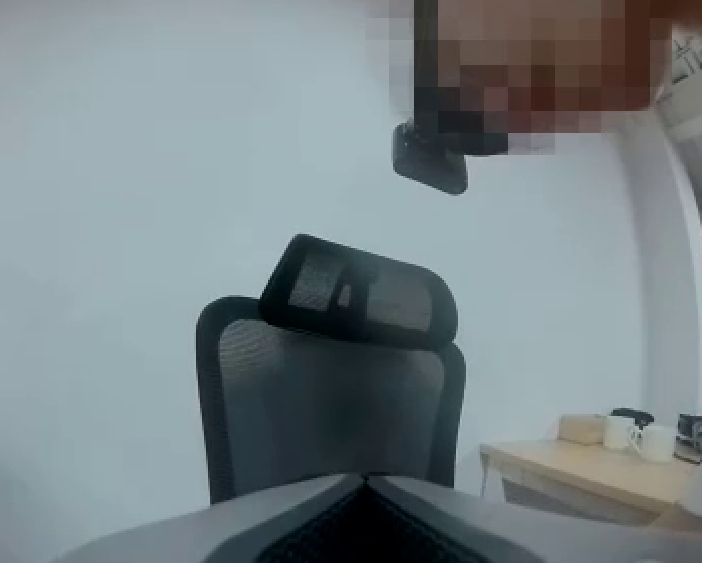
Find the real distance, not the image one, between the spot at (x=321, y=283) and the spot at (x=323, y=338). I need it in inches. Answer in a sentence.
The distance is about 3.3 in.
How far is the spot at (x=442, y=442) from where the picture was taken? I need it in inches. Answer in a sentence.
The depth is 19.1 in.
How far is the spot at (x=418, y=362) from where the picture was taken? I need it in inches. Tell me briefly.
19.5 in.
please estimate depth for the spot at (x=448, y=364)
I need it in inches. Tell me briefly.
20.2 in, roughly.
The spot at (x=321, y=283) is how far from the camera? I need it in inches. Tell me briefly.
Roughly 18.3 in.
